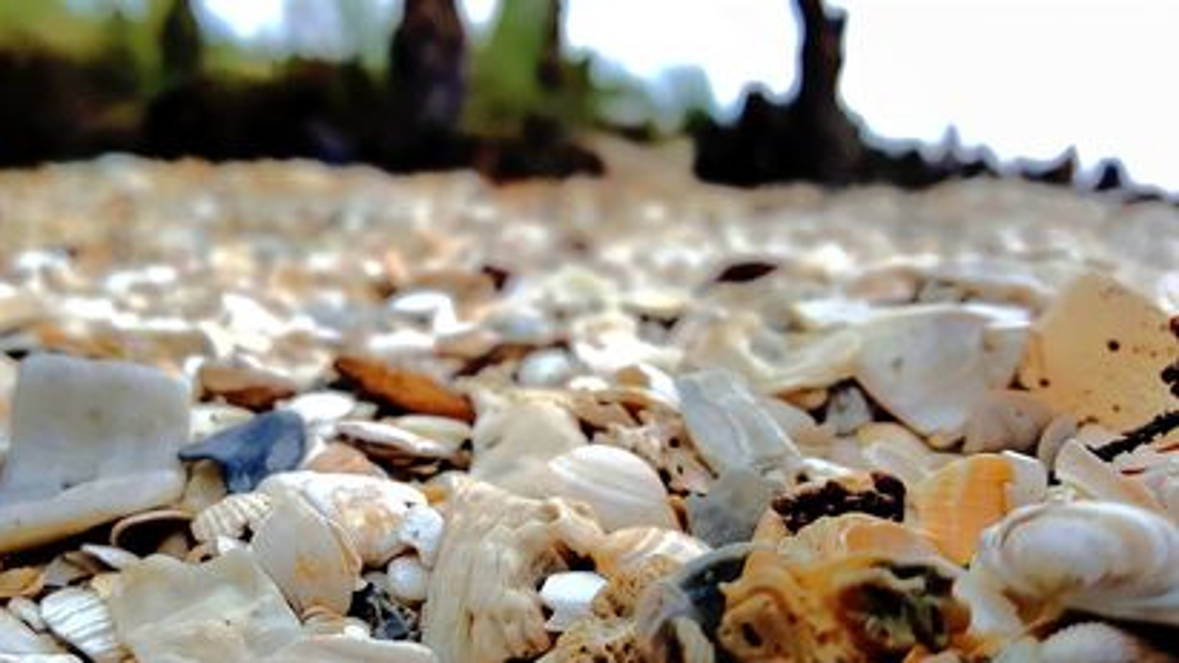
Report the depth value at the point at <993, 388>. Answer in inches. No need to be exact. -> around 15 in
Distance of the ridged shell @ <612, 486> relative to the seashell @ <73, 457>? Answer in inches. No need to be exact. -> around 4 in
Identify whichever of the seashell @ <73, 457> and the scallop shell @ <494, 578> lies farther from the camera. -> the seashell
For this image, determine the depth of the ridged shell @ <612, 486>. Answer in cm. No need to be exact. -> around 36 cm
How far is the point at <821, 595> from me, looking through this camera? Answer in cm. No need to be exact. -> around 28 cm
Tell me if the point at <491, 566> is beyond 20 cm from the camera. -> yes
